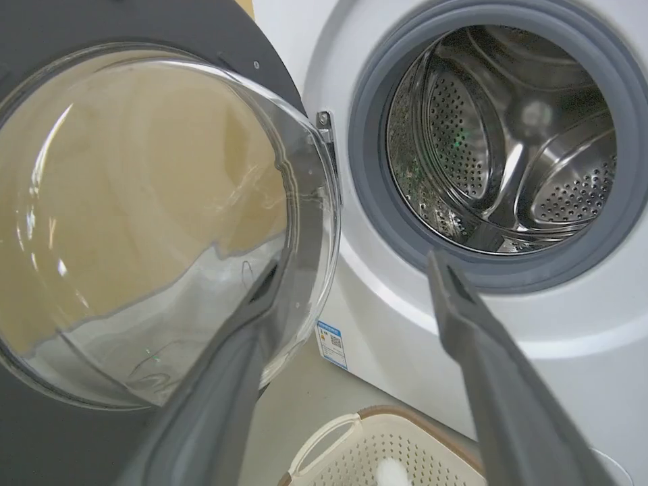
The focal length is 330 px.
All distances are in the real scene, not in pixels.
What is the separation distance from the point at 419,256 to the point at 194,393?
16.87 inches

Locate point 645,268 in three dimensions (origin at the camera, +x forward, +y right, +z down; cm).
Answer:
(27.9, 30.4, 2.4)

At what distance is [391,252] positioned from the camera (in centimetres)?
49.4

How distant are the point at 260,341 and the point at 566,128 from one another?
28.13 inches

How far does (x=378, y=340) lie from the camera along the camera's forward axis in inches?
22.83

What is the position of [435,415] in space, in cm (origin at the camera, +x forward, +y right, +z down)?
(56.2, 19.5, 30.1)

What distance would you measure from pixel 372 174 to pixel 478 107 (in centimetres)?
36.9

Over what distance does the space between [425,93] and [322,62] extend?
401 millimetres

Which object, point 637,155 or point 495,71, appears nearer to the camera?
point 637,155

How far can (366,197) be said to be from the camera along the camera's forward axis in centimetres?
48.5

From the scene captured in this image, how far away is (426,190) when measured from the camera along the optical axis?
0.781 meters

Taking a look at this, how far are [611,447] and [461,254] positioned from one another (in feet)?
0.954

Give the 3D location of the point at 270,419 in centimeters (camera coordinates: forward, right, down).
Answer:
(67.1, -10.5, 35.1)

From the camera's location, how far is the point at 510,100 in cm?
61.9

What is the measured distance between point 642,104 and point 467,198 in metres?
0.534

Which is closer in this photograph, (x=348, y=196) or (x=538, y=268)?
(x=538, y=268)

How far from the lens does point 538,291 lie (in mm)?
362

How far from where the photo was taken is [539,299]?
365 millimetres

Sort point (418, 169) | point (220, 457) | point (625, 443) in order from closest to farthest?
point (220, 457)
point (625, 443)
point (418, 169)

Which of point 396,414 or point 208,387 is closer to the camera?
point 208,387

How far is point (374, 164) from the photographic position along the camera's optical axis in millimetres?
477

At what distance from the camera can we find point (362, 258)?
54.1 centimetres

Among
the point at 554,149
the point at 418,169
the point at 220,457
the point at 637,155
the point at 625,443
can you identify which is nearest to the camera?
the point at 220,457
